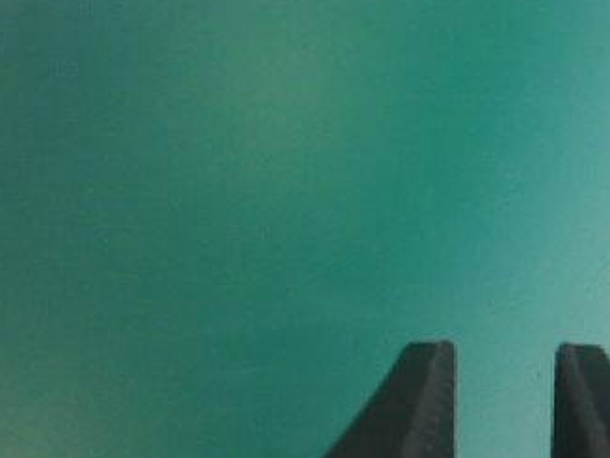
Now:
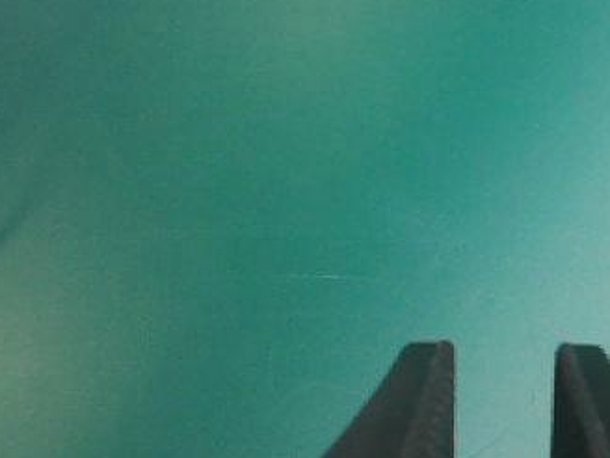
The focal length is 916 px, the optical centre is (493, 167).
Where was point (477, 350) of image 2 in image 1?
hidden
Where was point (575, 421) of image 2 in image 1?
on the gripper
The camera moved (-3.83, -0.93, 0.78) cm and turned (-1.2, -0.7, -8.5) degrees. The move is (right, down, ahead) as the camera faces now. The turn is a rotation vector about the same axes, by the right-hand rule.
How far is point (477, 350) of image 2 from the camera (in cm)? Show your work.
In image 1: hidden, so can't triangulate
Estimated depth ≈ 33.1 cm
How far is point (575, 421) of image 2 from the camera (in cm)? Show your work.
In image 1: it moves with the camera, so can't triangulate
Estimated depth ≈ 9.8 cm
